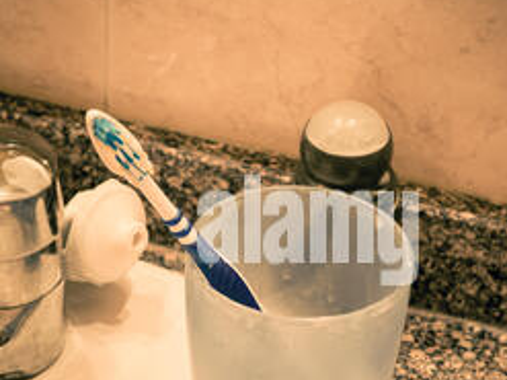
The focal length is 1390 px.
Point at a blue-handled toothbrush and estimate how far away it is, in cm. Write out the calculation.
Position in the image: (173, 218)
Opposite edges: (89, 111), (253, 309)
Size in pixels = sqrt((253 - 89)^2 + (309 - 111)^2) = 257 px
Actual size ≈ 8.7 cm
Distance = focal length * actual size / size in pixels = 1390 * 8.7 / 257 = 47.1 cm
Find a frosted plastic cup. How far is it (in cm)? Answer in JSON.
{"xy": [296, 339], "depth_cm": 45.2}
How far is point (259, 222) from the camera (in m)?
0.50
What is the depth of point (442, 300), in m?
0.62
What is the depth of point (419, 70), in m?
0.60
